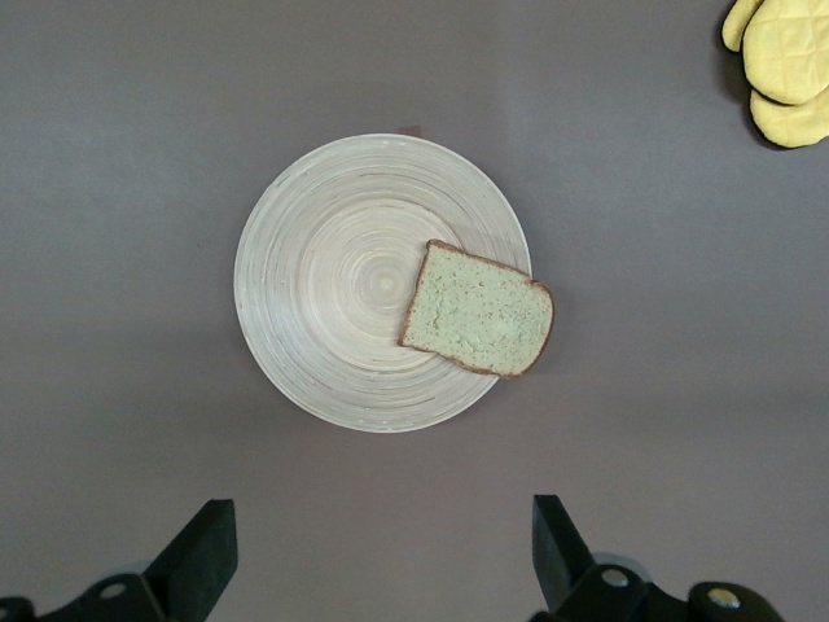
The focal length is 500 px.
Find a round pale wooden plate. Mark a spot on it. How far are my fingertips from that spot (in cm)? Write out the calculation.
Where the fingertips would meet: at (387, 506), depth ≈ 16.4 cm
Round pale wooden plate: at (337, 284), depth ≈ 53.7 cm
Forward = object depth - fingertip depth = 53.7 - 16.4 = 37.3 cm
Right of the fingertips ≈ -7.6 cm
Down from the fingertips ≈ -9.7 cm
Straight-line distance = sqrt(forward^2 + right^2 + down^2) = sqrt(37.3^2 + (-7.6)^2 + (-9.7)^2) = 39.3 cm
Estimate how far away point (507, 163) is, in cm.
52.4
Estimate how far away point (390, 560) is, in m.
0.591
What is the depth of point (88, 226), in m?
0.529
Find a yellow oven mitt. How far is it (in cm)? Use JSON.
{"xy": [783, 64], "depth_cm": 47.1}
